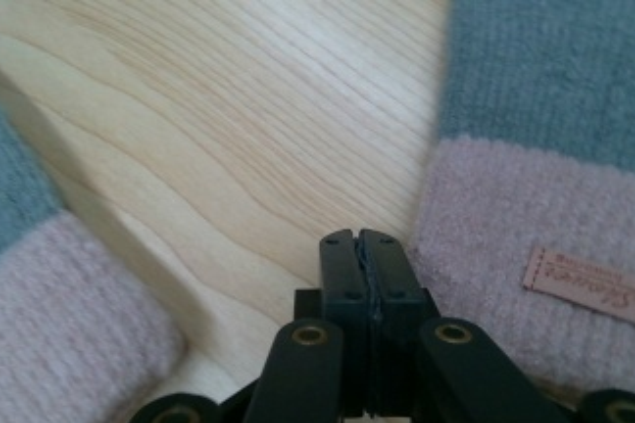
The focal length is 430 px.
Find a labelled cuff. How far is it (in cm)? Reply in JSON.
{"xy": [573, 255], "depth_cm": 8.9}
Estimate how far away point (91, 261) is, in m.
0.11
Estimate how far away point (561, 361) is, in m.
0.09
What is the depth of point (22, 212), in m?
0.11
